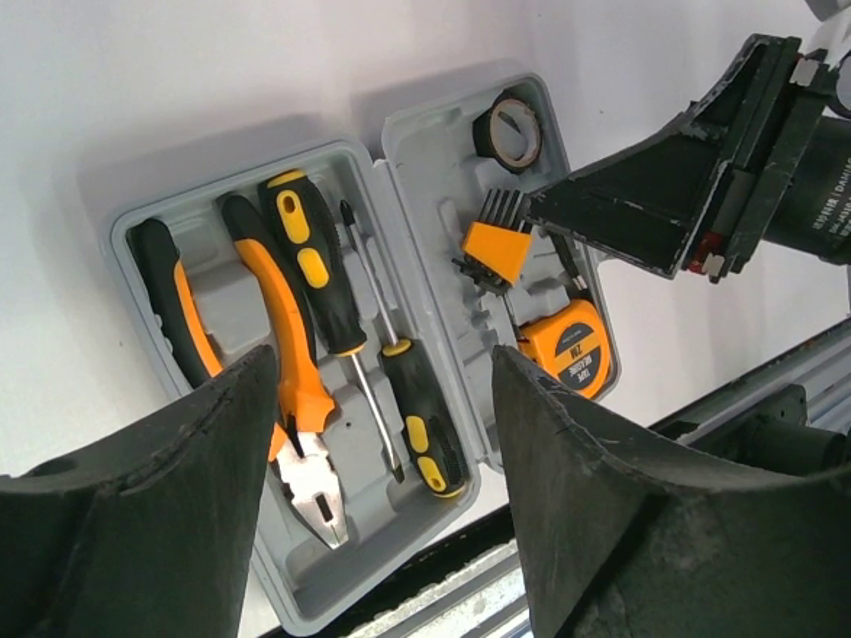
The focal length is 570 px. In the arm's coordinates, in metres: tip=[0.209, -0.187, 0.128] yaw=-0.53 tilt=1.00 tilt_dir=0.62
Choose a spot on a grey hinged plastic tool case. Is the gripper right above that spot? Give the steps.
Grey hinged plastic tool case: at (424, 174)
Going straight down, the gripper lands at: (254, 336)
Offset right in the picture ≈ 0.097 m
Offset up in the picture ≈ 0.080 m
Picture right, in the arm's axes = (cos(yaw), sin(yaw)) = (cos(-0.53), sin(-0.53)) = (0.863, -0.506)
Picture up, in the arm's axes = (-sin(yaw), cos(yaw)) = (0.506, 0.863)
Move = offset right × picture right + offset up × picture up = 0.097 × (0.863, -0.506) + 0.080 × (0.506, 0.863) = (0.124, 0.020) m
New position = tip + move = (0.209, -0.187) + (0.124, 0.020) = (0.333, -0.167) m
Distance to move = √(0.124² + 0.020²) = 0.126 m
Lined up (within 0.02 m)? 0.126 ≥ 0.02, so no
